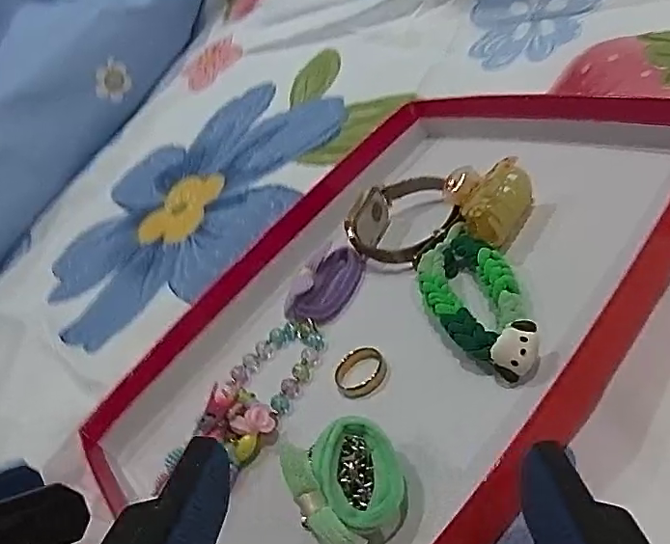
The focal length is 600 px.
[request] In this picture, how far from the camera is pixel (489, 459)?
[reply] about 7.3 inches
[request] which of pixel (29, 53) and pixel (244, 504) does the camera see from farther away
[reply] pixel (29, 53)
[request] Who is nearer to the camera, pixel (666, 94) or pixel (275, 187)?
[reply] pixel (666, 94)
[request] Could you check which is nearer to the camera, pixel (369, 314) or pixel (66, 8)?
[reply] pixel (369, 314)
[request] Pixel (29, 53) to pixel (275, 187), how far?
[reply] about 18.7 inches
